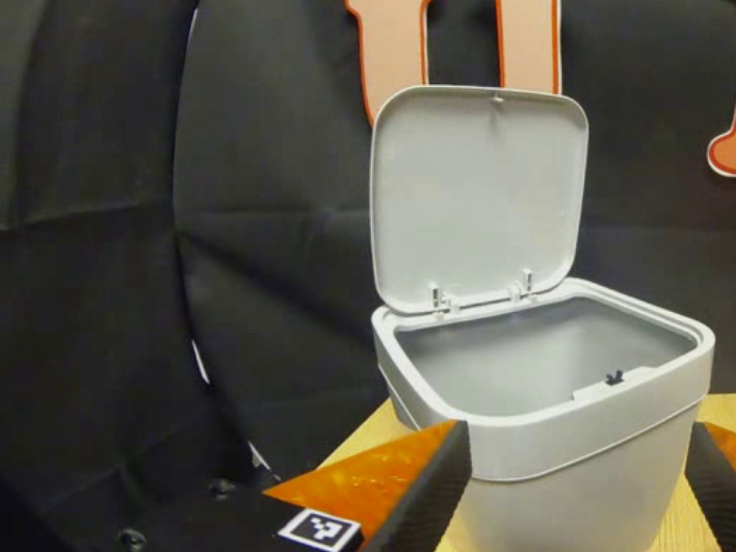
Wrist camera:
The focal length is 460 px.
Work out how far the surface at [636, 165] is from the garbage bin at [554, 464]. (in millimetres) about 416 mm
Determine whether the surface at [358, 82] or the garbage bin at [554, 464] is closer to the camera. the garbage bin at [554, 464]
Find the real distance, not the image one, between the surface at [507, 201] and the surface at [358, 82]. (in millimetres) about 344 mm
